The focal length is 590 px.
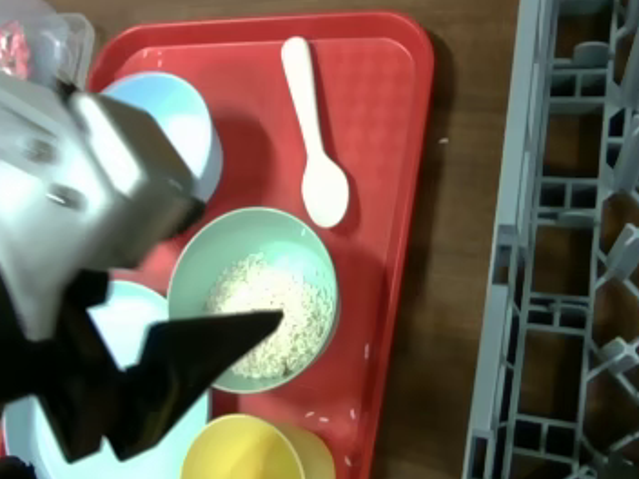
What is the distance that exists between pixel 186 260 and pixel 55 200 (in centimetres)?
22.9

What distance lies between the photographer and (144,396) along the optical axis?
215 millimetres

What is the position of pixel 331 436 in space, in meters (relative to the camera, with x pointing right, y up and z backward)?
(0.008, -0.128, -0.375)

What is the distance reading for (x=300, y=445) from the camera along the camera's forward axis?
0.33 m

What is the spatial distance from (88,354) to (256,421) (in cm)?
15.1

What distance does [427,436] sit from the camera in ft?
1.17

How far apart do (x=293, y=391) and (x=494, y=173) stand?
0.20m

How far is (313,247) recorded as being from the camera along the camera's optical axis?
380 millimetres

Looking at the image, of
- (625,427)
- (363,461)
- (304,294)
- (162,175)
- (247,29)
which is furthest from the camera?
(247,29)

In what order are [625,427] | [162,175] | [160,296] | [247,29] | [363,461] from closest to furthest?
[162,175] → [625,427] → [363,461] → [160,296] → [247,29]

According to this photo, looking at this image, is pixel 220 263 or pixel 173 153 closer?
pixel 173 153

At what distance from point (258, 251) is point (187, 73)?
180 mm

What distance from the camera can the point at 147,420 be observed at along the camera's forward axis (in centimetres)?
21.7

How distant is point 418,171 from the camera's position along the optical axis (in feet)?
1.28

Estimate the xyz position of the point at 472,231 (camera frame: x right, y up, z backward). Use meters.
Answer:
(0.099, 0.005, -0.382)

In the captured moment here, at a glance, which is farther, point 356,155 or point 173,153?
point 356,155

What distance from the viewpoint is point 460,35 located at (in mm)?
422

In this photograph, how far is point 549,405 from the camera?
1.096 feet

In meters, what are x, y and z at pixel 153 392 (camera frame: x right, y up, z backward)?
(-0.061, -0.057, -0.214)

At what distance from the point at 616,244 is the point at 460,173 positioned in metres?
0.12

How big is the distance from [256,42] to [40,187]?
0.34 metres

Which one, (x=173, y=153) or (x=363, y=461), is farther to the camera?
(x=363, y=461)

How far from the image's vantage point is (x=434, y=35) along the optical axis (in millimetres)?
428
